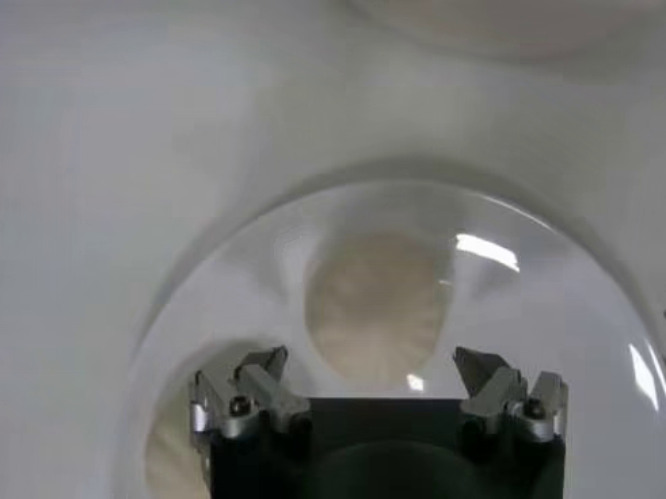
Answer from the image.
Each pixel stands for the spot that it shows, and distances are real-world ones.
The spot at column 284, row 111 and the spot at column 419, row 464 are 21 cm apart.
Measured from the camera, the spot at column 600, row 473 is 25 cm away.
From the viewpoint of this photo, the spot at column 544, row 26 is 27 cm away.
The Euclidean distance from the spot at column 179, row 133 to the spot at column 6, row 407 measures 19 cm.
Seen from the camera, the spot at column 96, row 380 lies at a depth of 27 cm.
